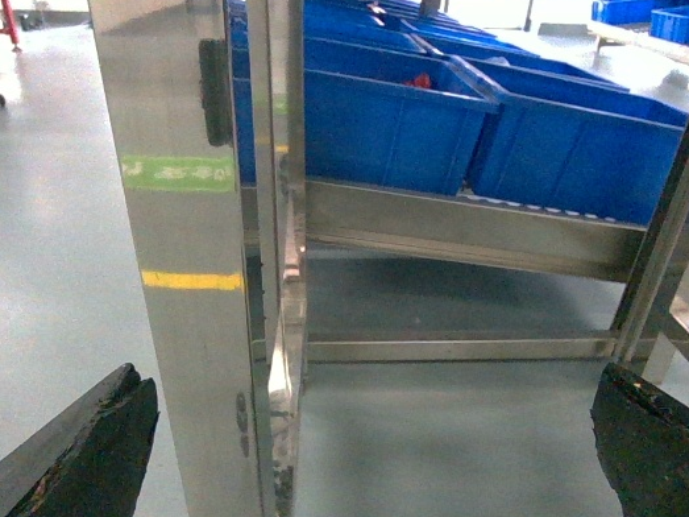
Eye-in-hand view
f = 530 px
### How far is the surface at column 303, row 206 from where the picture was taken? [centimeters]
81

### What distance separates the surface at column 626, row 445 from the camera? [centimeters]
9

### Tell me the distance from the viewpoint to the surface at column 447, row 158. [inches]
34

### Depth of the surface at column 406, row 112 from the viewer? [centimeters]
81

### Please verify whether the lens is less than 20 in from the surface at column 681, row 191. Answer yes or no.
no

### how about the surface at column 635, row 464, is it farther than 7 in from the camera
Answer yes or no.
no

